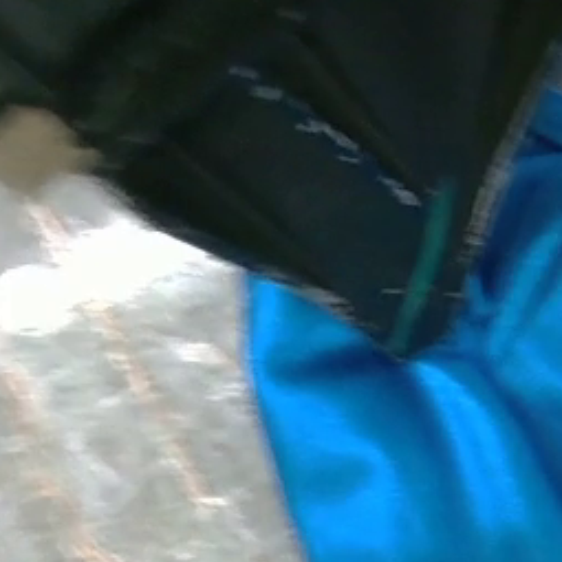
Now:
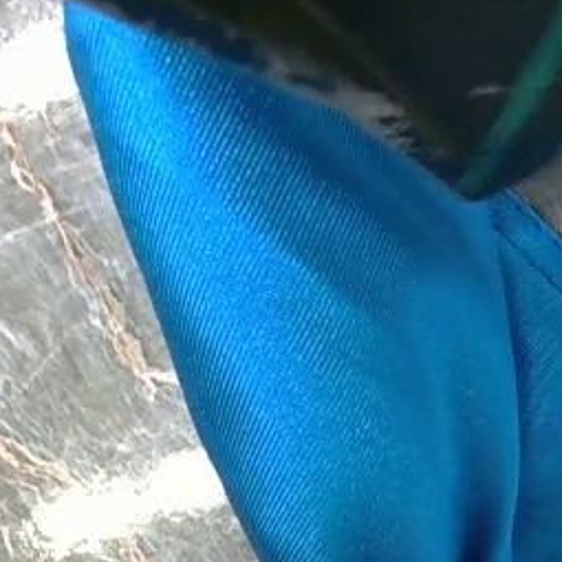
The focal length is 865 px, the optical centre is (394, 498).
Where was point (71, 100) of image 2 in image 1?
[156, 307]
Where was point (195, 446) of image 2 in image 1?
[239, 553]
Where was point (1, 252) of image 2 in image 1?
[101, 412]
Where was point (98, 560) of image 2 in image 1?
out of view
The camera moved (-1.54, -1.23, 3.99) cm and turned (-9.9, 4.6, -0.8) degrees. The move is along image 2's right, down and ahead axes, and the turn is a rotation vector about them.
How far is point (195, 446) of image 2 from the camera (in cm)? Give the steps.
In image 1: (239, 553)
Lens distortion: small
Without the rotation = (239, 553) rotated by (9.9, -4.6, 0.8) degrees = (165, 400)
Parallax in y = 400 − 446 = -46 px
Pixels from centre = 400 − 498 = -98 px
Depth = (focal length × move down − pixels from centre × move ahead) ÷ parallax = (865 × (-1.23) − (-98) × 3.99) ÷ (-46) = (-1063.95 − (-391.02)) ÷ (-46) = -672.93 ÷ (-46) = 14.6 cm
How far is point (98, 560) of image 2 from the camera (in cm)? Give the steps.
In image 1: out of view, so can't triangulate
Estimated depth ≈ 15.3 cm
